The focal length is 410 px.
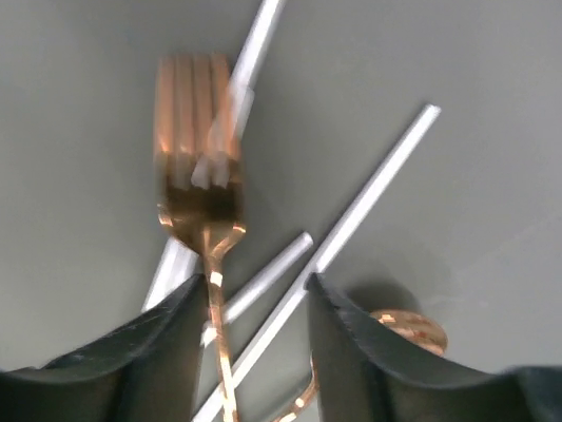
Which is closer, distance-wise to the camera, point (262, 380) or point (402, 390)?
point (402, 390)

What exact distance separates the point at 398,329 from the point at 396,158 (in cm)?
5.6

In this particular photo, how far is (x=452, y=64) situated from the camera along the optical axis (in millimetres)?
125

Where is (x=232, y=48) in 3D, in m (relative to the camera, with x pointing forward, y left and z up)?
(0.123, 0.014, 0.048)

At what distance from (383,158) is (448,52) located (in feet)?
0.117

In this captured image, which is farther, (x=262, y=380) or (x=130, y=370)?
(x=262, y=380)

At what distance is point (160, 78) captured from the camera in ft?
0.405

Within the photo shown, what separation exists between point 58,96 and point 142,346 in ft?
0.297

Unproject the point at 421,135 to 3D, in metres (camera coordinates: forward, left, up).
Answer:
(0.133, -0.044, 0.024)

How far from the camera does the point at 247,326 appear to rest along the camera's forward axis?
0.534ft

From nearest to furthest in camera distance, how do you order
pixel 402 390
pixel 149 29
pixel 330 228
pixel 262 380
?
pixel 402 390, pixel 149 29, pixel 330 228, pixel 262 380

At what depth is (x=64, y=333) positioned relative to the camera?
166mm

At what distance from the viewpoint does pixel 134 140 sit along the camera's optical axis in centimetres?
13.4

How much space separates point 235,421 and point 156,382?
121 millimetres

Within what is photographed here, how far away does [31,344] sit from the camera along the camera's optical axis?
0.551ft

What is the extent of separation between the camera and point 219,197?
0.120 m

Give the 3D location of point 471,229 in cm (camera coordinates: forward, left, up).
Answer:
(14.6, -6.7, -0.7)

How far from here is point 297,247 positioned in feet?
0.486

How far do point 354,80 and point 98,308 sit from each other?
127mm

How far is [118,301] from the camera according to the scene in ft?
0.520

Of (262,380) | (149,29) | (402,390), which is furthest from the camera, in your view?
(262,380)

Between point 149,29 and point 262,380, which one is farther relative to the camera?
point 262,380

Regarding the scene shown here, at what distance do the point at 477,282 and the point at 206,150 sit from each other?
0.362ft
